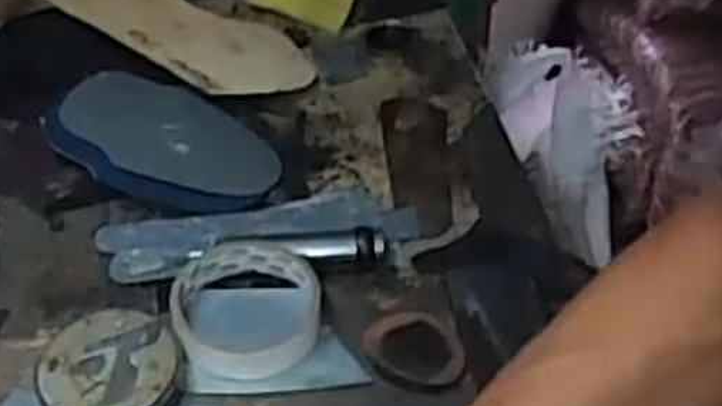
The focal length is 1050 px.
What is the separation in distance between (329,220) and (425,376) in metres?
0.151

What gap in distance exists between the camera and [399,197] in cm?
72.1

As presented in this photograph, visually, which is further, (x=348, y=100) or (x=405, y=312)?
(x=348, y=100)

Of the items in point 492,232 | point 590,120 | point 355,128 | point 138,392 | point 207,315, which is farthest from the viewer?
point 590,120

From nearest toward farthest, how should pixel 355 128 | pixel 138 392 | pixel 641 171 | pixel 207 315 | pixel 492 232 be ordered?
pixel 138 392 → pixel 207 315 → pixel 492 232 → pixel 355 128 → pixel 641 171

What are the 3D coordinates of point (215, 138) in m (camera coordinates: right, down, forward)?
(-0.102, -0.045, 0.733)

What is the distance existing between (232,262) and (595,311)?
0.271m

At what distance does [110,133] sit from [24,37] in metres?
0.101

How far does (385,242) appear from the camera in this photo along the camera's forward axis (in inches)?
26.47

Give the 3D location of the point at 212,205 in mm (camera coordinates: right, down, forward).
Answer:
(-99, 2, 697)

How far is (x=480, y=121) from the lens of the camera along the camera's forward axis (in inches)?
30.28

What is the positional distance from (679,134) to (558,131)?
87.6 centimetres

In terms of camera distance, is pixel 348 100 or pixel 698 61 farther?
pixel 698 61

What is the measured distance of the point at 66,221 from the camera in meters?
0.693

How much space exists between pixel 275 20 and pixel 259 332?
0.332 meters

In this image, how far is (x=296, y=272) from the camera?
0.627 metres

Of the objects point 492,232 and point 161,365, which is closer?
point 161,365

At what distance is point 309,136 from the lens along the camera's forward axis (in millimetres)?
762

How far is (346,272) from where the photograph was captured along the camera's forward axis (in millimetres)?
664

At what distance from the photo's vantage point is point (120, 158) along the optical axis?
69.7cm

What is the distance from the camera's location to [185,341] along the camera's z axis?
0.584m

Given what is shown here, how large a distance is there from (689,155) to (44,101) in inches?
45.85

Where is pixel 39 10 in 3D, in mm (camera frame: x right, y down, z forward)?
(-233, -139, 747)
